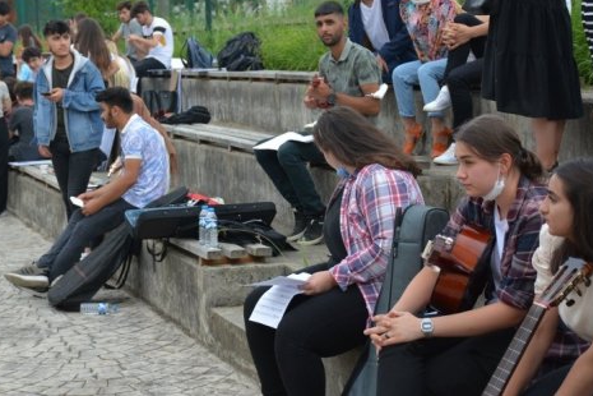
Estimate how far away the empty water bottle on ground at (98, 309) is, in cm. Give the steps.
Edges: (80, 308), (117, 308)
Physical span ≈ 26.0 cm
Span in pixels = 117 - 80 = 37 px
Focal length ≈ 1320 px
Distance = focal length · physical span / span in pixels = 1320 · 26.0 / 37 = 927.6 cm
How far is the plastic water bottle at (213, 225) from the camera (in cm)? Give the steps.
Edges: (210, 207), (213, 248)
Physical span ≈ 25.1 cm
Span in pixels = √((213 - 210)² + (248 - 207)²) = 41 px
Distance = focal length · physical span / span in pixels = 1320 · 25.1 / 41 = 808.1 cm
